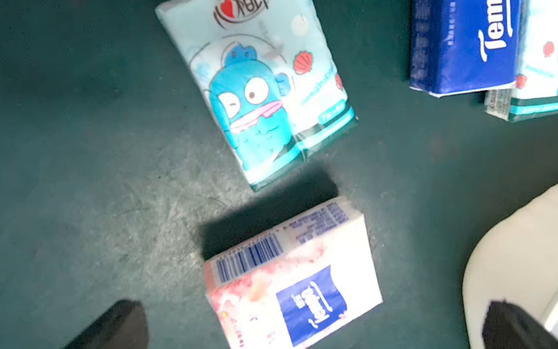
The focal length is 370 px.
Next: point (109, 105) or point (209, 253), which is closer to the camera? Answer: point (109, 105)
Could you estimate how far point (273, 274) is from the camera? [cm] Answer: 16.6 cm
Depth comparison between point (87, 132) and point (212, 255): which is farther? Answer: point (212, 255)
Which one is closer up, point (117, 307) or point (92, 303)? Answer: point (117, 307)
